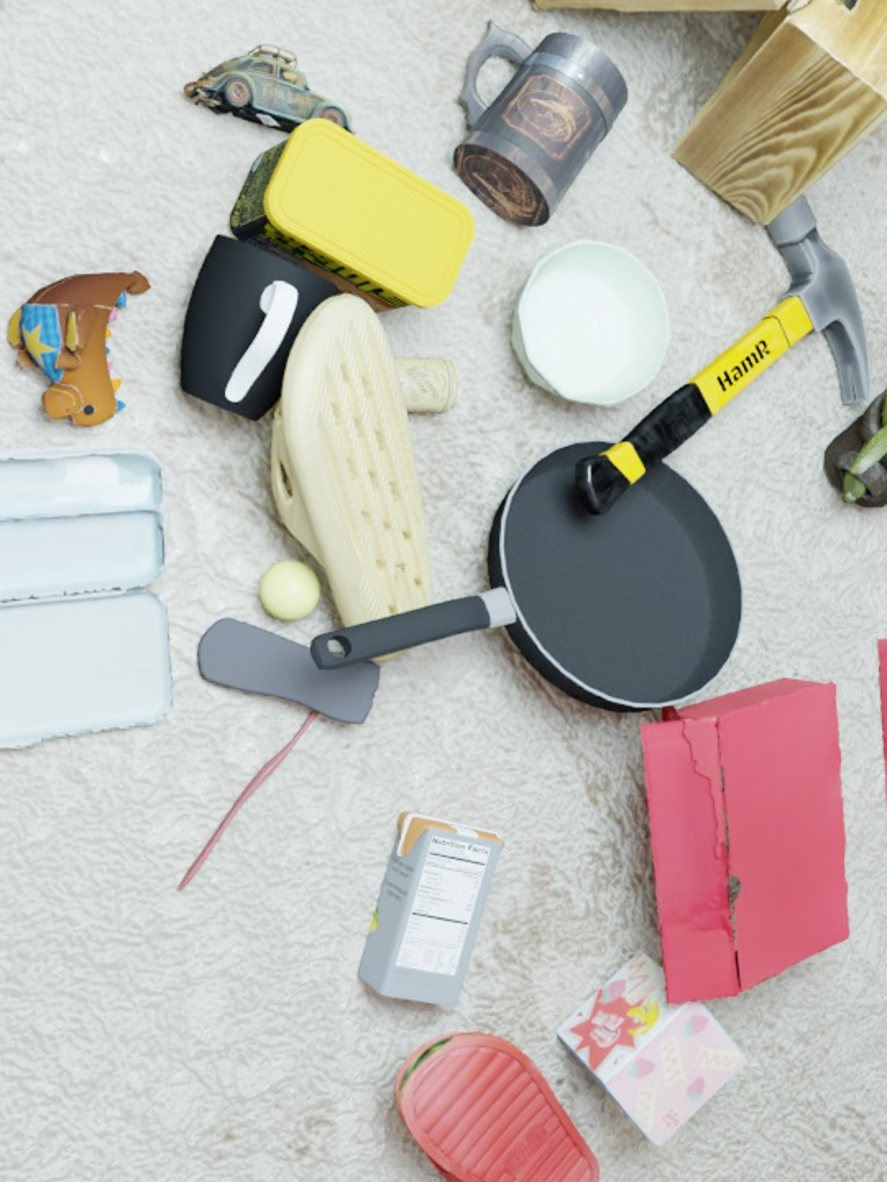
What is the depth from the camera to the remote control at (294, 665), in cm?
102.1
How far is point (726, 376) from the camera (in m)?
1.118
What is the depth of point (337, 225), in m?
0.939
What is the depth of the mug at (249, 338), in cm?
94.6
